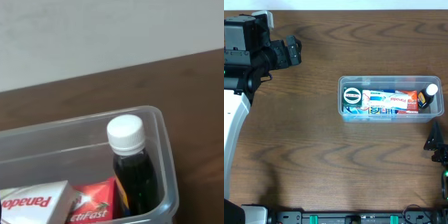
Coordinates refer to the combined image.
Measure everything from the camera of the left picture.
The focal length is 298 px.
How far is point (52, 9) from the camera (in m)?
0.55
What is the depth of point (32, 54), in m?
0.59
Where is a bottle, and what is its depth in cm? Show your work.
Position in the image: (132, 166)
Edge pixels: (113, 169), (150, 159)
Apparent size = √((150 - 113)² + (169 - 159)²) = 38 px
Actual size ≈ 2.9 cm
Distance = focal length × actual size / apparent size = 298 × 2.9 / 38 = 22.7 cm
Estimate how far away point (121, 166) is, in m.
0.23
